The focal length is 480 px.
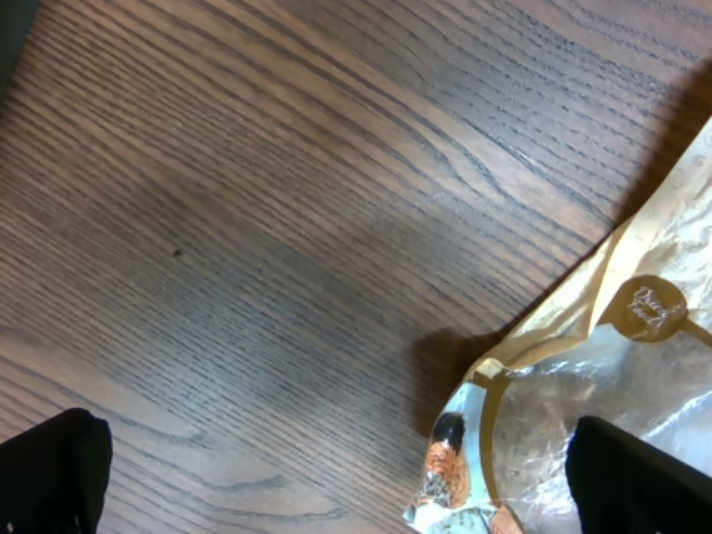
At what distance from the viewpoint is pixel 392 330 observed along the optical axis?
193 millimetres

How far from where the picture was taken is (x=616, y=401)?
0.167 metres

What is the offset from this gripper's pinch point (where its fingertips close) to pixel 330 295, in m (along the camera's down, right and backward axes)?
(-0.023, -0.005, -0.095)

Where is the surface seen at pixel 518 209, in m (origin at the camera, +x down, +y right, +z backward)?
(-0.021, 0.060, -0.181)

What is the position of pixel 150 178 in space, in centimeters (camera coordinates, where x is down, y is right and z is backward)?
(-3.4, -7.9, -18.0)

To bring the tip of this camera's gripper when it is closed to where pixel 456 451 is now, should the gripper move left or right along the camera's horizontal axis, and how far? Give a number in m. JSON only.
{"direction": "right", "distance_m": 0.040}

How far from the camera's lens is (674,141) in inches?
6.85

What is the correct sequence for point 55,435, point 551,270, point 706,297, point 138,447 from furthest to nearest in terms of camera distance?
point 138,447 → point 551,270 → point 706,297 → point 55,435

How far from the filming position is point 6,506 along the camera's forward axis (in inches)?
2.68

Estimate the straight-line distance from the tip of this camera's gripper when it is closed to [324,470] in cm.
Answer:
12.7

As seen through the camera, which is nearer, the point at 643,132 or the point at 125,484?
the point at 643,132

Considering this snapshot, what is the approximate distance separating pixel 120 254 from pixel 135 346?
0.039 metres

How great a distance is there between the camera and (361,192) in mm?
180

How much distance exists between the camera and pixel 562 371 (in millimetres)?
173

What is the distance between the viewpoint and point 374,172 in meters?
0.178

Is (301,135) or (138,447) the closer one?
(301,135)

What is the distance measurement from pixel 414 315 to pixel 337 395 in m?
0.047

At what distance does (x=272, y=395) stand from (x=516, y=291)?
4.23 inches

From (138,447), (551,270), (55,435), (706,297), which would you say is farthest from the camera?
(138,447)

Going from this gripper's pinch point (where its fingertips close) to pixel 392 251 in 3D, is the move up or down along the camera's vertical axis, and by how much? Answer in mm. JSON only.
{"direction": "up", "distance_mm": 40}

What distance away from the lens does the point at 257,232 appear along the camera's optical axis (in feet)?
0.606

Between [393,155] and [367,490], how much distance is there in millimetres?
143

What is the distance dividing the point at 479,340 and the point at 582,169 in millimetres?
74

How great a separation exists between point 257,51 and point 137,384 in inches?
5.65

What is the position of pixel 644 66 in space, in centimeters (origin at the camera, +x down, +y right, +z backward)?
(-6.9, 9.9, -16.9)

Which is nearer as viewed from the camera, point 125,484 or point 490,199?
point 490,199

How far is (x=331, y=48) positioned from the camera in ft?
0.553
